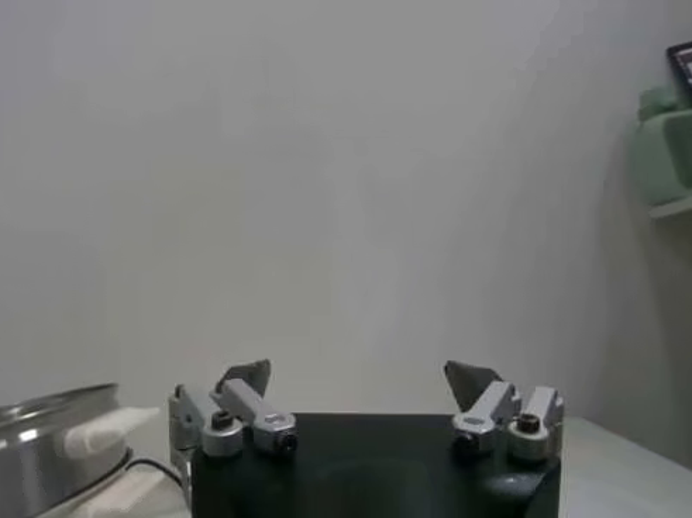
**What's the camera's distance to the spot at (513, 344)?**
around 0.739 metres

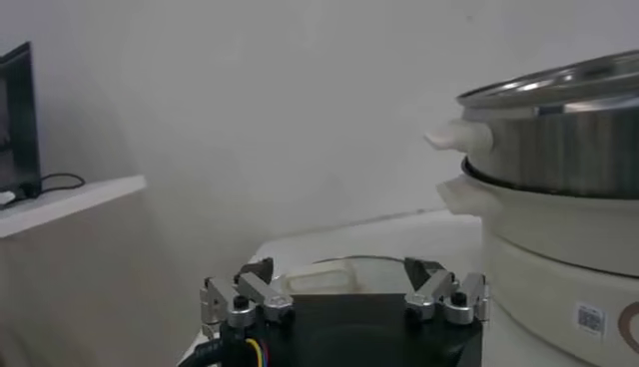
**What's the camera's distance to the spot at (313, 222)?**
around 0.689 metres

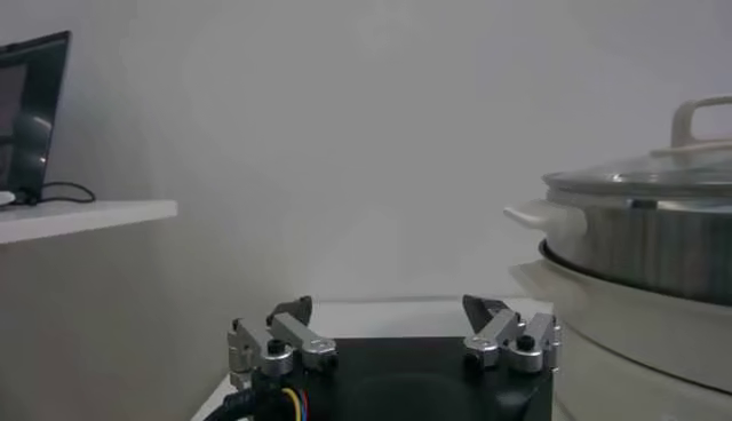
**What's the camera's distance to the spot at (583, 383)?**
around 0.314 metres

